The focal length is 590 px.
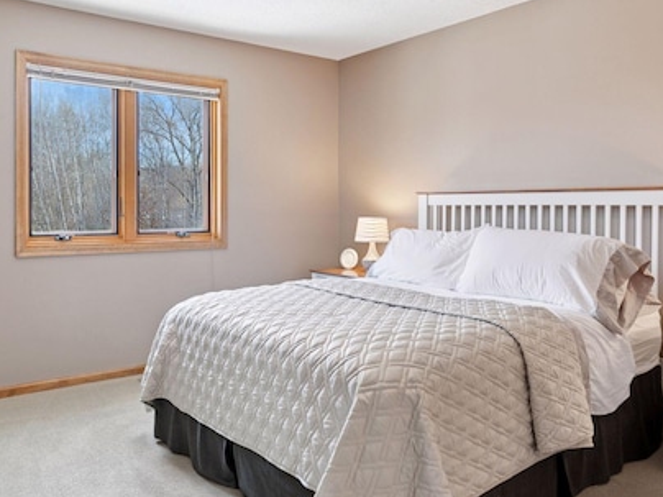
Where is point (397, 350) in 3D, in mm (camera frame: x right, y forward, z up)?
(205, 1936, -323)

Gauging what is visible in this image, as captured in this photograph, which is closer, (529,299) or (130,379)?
(529,299)

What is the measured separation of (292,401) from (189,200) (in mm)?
2613

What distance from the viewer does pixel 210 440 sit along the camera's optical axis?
243 centimetres

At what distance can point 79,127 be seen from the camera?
12.1 feet

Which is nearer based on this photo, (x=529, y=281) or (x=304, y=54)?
(x=529, y=281)

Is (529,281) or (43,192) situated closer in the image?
(529,281)

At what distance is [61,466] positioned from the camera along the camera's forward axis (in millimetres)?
2484

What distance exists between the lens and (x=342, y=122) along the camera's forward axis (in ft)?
16.5

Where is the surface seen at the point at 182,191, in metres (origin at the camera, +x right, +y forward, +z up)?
(-1.10, 4.23, 0.43)

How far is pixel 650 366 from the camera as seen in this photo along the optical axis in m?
3.00

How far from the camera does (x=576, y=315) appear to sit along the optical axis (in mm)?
2652

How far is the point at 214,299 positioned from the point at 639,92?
247 centimetres

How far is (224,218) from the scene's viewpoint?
14.2 feet

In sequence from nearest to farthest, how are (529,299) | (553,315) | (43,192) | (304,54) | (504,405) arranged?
(504,405), (553,315), (529,299), (43,192), (304,54)

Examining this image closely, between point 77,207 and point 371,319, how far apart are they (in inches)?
92.3

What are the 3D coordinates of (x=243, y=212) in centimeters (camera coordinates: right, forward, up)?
(-68, 445, 28)

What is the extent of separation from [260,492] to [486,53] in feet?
10.1

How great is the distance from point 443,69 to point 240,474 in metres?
3.10

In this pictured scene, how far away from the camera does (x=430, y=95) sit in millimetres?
4316

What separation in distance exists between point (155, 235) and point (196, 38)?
1.46 m

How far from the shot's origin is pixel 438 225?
4230 mm

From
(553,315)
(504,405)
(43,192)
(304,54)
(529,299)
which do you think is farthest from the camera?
(304,54)
